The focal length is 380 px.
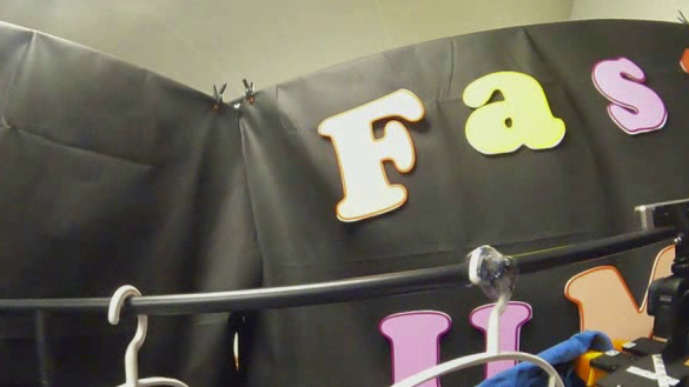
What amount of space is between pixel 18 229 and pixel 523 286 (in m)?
0.907

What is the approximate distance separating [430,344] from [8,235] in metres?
0.803

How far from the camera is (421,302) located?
72.9cm

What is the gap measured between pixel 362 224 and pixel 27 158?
0.695 m

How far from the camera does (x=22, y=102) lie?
49.8cm

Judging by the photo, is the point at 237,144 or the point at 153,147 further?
the point at 237,144

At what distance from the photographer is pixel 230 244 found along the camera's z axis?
85.5 centimetres

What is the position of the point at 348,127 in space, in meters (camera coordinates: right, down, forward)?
(0.015, -0.186, 0.936)

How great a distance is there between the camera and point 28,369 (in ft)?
1.170

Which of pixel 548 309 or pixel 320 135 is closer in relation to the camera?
pixel 548 309

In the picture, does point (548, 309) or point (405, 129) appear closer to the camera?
point (548, 309)

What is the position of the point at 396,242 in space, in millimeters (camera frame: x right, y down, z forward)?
(112, 114, 788)

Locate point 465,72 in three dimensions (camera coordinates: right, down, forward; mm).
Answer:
(319, -340, 871)

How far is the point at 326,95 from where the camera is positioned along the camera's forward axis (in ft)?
3.321

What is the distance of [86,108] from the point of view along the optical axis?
633 millimetres

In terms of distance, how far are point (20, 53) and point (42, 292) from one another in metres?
0.570

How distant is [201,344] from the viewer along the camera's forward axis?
0.703 meters

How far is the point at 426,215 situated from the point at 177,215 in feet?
1.774

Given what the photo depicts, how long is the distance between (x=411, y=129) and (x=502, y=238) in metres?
0.341

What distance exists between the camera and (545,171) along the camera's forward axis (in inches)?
28.53

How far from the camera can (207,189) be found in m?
0.885
